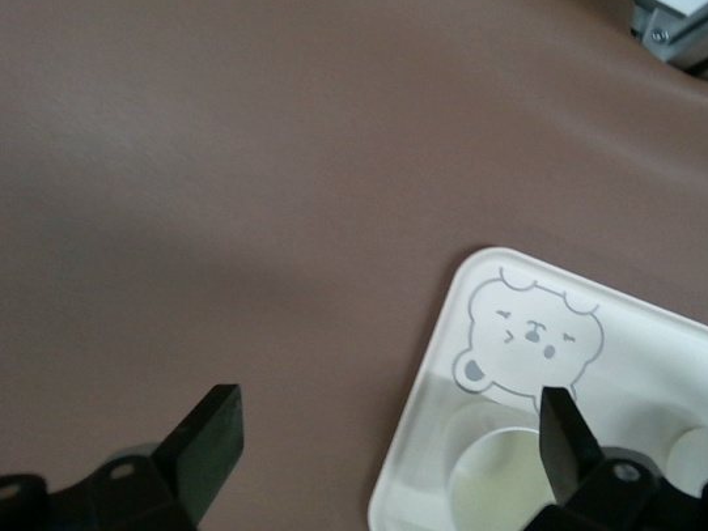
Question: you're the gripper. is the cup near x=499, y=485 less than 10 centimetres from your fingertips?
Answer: no

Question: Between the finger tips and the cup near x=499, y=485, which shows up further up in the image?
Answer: the finger tips

